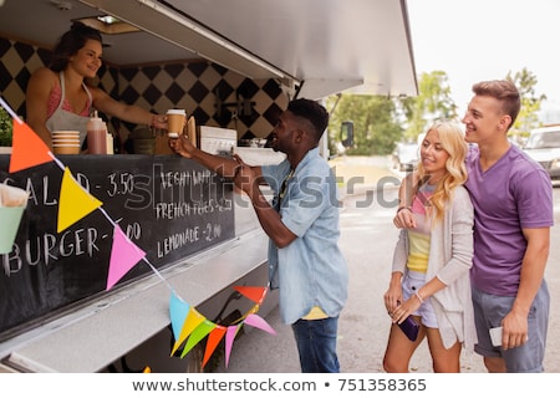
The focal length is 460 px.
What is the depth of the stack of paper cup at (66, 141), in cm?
225.0
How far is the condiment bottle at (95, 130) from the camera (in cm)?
251.8
